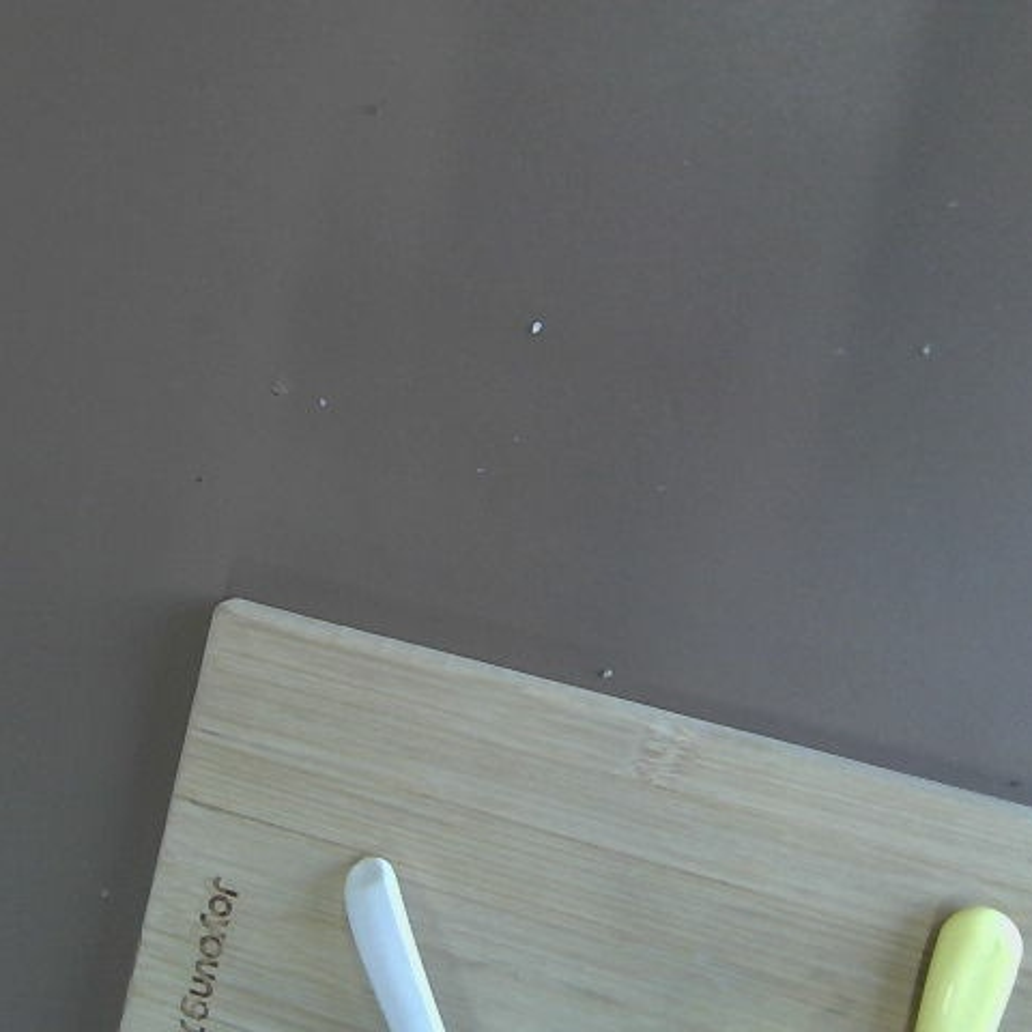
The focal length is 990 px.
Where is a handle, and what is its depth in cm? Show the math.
Pixel: (377, 914)
Edge pixels: (362, 958), (413, 941)
Size in the image = sqrt((413 - 362)^2 + (958 - 941)^2) = 54 px
Real size: about 1.6 cm
Depth = focal length * real size / size in the image = 990 * 1.6 / 54 = 29.3 cm
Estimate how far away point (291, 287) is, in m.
0.322
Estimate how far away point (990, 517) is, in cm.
28.9
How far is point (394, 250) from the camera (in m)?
0.316
